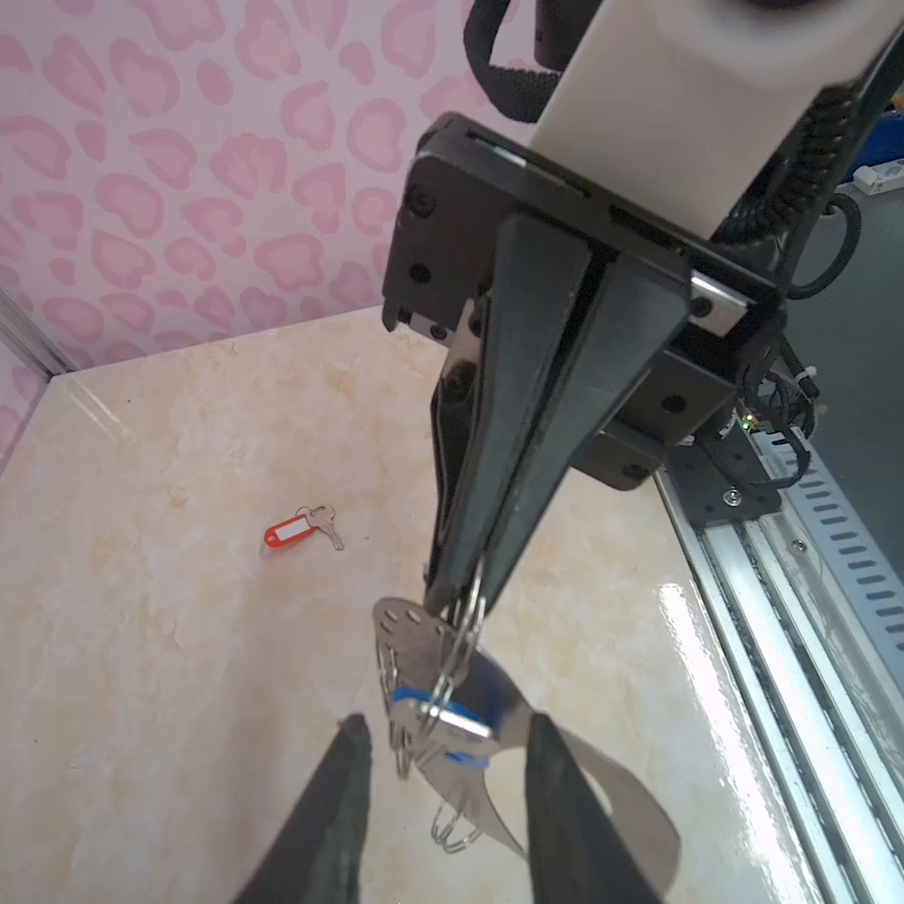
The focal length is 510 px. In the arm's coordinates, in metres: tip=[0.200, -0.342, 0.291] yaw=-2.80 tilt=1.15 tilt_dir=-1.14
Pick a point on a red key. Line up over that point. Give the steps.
Red key: at (297, 532)
Going straight down, the gripper lands at: (447, 755)
Offset right in the image ≈ -0.183 m
Offset up in the image ≈ 0.221 m
Image right, in the arm's axes = (cos(yaw), sin(yaw)) = (cos(-2.80), sin(-2.80)) = (-0.942, -0.335)
Image up, in the arm's axes = (-sin(yaw), cos(yaw)) = (0.335, -0.942)
Move = offset right × image right + offset up × image up = -0.183 × (-0.942, -0.335) + 0.221 × (0.335, -0.942) = (0.246, -0.147) m
Target = tip + move = (0.200, -0.342) + (0.246, -0.147) = (0.446, -0.489) m
Distance to move = √(0.246² + (-0.147)²) = 0.287 m
Lined up before moving (within 0.02 m)? 0.287 ≥ 0.02, so no
